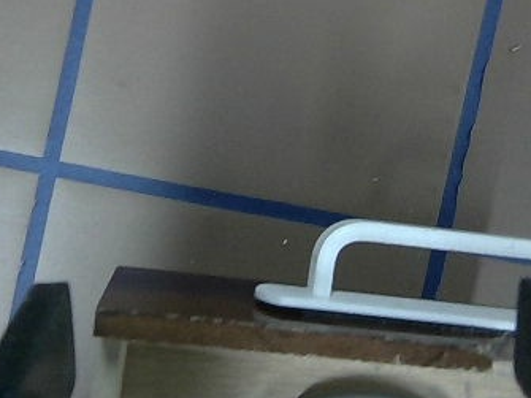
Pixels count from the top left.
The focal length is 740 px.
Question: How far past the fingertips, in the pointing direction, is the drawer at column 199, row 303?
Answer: 0.098 m or so.

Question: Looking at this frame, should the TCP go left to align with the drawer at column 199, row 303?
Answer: yes

